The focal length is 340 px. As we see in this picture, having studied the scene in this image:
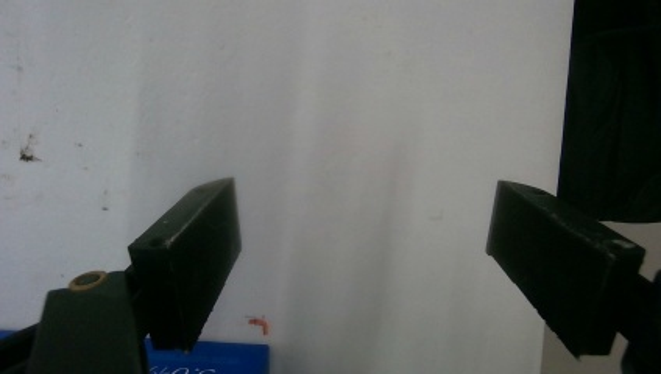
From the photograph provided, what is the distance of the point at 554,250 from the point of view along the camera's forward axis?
0.078 m

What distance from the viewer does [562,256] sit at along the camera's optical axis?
0.076m

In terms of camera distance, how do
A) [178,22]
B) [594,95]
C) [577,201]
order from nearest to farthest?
[178,22] < [594,95] < [577,201]

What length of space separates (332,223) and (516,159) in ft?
0.316

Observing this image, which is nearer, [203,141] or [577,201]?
[203,141]

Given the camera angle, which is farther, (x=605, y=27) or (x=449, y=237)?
(x=605, y=27)

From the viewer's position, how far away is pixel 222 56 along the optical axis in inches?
6.25

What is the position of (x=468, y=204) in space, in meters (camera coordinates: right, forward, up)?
(0.068, 0.167, -0.009)

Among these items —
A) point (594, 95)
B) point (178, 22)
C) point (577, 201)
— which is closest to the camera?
point (178, 22)

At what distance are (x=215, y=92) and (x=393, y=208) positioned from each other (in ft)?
0.333

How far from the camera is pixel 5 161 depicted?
158mm

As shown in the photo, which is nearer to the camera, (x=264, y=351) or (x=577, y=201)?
(x=264, y=351)

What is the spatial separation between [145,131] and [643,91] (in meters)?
0.359

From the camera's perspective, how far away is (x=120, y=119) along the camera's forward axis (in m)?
0.159

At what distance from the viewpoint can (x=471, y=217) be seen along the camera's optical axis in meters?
0.168

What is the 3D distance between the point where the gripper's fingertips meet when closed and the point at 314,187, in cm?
5.4

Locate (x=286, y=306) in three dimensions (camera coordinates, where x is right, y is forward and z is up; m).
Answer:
(-0.022, 0.167, -0.059)

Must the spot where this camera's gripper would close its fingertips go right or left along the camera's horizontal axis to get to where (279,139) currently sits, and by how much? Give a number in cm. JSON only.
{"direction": "left", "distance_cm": 3.4}

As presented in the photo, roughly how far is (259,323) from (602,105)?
12.16 inches

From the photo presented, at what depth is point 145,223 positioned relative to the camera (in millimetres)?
162

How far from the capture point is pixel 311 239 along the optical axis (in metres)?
0.166

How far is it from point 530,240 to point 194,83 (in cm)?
15.0

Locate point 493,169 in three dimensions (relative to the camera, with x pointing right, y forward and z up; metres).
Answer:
(0.080, 0.167, 0.009)

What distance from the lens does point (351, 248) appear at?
167mm

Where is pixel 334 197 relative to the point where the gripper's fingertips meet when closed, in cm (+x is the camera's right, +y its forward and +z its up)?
(-0.8, 5.1, 0.3)

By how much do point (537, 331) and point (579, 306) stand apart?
0.126m

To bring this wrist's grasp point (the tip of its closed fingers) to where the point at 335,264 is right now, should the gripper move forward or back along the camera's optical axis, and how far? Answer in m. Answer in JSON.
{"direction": "forward", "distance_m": 0.053}
